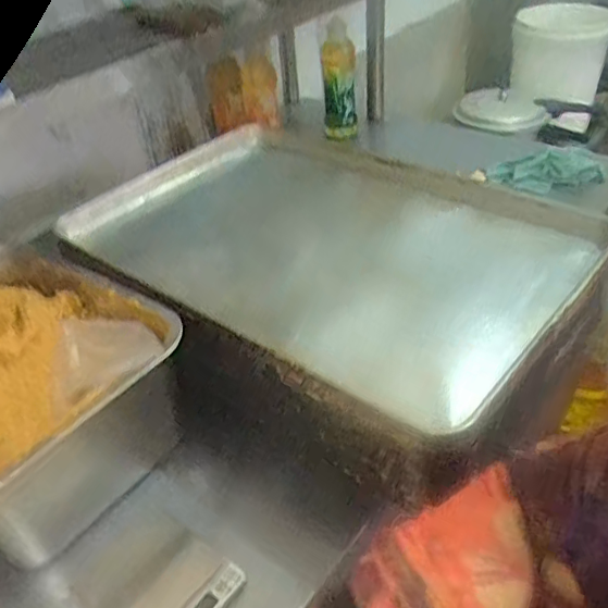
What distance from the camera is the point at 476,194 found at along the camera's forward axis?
0.802m

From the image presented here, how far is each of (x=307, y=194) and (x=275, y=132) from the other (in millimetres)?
287

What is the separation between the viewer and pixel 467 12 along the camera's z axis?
1439 mm

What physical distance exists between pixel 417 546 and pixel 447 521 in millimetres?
21

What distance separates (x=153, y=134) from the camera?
122.9cm

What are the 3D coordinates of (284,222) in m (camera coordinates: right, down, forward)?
(-0.027, -0.112, 0.847)

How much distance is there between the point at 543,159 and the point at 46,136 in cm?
86.6

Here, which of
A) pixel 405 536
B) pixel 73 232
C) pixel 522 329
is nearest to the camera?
pixel 405 536

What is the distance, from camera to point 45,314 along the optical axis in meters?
0.672

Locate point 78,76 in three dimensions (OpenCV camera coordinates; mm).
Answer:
(-415, -419, 1141)

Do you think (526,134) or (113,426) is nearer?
(113,426)

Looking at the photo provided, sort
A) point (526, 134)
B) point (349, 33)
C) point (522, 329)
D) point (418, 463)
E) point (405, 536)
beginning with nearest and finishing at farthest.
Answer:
point (405, 536)
point (418, 463)
point (522, 329)
point (349, 33)
point (526, 134)

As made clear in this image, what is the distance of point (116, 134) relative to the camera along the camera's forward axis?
3.912 ft

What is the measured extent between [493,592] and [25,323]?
545 millimetres

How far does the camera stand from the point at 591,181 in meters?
1.096

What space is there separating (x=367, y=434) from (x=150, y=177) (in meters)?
0.549

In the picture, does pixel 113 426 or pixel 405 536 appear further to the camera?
pixel 113 426

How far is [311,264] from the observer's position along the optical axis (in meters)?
0.835

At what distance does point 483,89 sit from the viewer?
74.19 inches

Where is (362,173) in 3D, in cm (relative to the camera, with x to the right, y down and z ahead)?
(8.3, -18.5, 87.8)

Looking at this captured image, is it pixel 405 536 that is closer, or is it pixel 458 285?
pixel 405 536

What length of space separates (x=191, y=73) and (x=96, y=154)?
254mm

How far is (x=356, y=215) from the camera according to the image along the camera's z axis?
881 millimetres
